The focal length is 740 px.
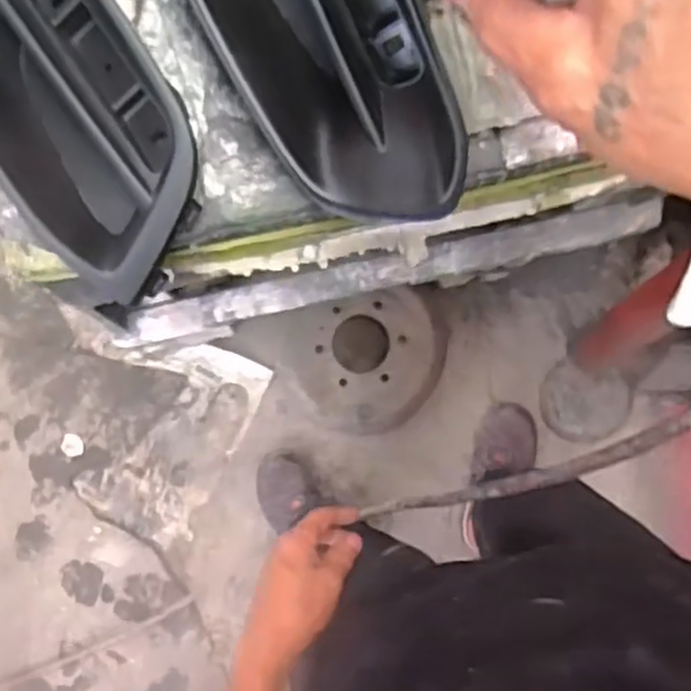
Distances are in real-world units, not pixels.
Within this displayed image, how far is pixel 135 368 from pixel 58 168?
0.804 m

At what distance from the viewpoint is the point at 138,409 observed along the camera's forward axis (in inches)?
51.84

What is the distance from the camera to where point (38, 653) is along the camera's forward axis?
1.287 m

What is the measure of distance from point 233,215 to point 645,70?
1.179 feet

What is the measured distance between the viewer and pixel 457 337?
1300 millimetres

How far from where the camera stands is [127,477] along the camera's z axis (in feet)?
4.303

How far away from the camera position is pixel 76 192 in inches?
21.61

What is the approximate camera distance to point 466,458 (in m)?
1.326

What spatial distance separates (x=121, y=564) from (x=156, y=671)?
22.2cm

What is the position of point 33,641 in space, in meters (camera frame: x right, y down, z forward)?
(-0.601, 0.571, 1.287)

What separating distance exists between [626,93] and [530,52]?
3.5 centimetres

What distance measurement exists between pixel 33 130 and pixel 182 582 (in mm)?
967

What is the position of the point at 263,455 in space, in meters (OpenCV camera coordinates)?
(-0.151, 0.205, 1.288)

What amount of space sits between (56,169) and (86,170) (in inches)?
0.88

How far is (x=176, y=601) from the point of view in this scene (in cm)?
130.1

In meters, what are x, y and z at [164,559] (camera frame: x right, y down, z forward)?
(-0.343, 0.407, 1.303)

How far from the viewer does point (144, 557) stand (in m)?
1.305

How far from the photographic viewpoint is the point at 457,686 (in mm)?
312
